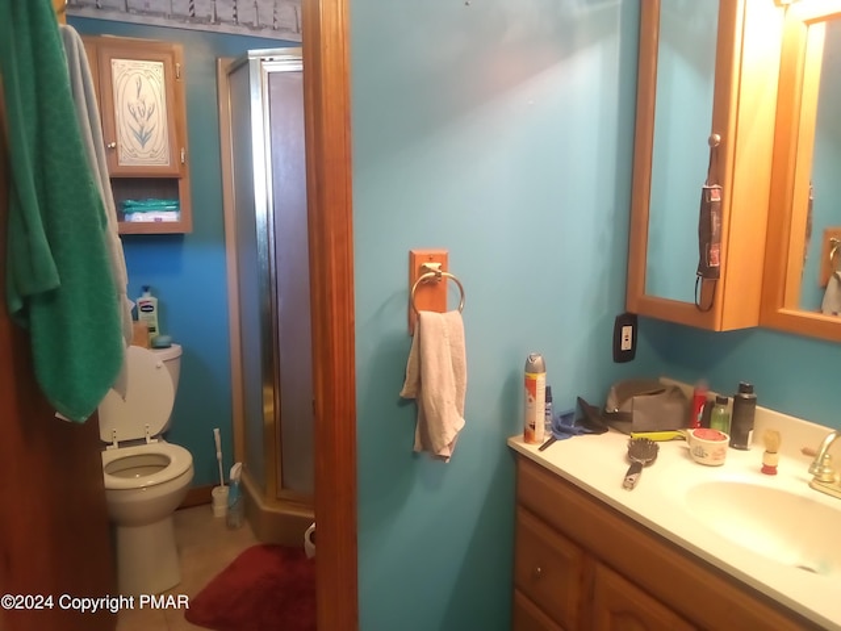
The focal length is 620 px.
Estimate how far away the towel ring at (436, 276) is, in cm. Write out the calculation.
Edges: (409, 294), (465, 294)
True size ≈ 12.2 cm
Size in pixels = 465 − 409 = 56 px
Depth = focal length × true size / size in pixels = 620 × 12.2 / 56 = 135.1 cm
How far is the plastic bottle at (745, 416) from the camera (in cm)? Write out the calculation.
Edges: (746, 382), (739, 449)
True size ≈ 16.0 cm
Size in pixels = √((746 − 739)² + (449 − 382)²) = 67 px
Depth = focal length × true size / size in pixels = 620 × 16.0 / 67 = 148.1 cm
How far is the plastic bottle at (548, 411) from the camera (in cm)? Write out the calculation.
Edges: (549, 385), (547, 437)
True size ≈ 12.9 cm
Size in pixels = √((549 − 547)² + (437 − 385)²) = 52 px
Depth = focal length × true size / size in pixels = 620 × 12.9 / 52 = 153.8 cm
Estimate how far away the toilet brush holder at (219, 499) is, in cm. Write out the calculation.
Edges: (219, 485), (220, 517)
True size ≈ 14.2 cm
Size in pixels = √((220 − 219)² + (517 − 485)²) = 32 px
Depth = focal length × true size / size in pixels = 620 × 14.2 / 32 = 275.1 cm
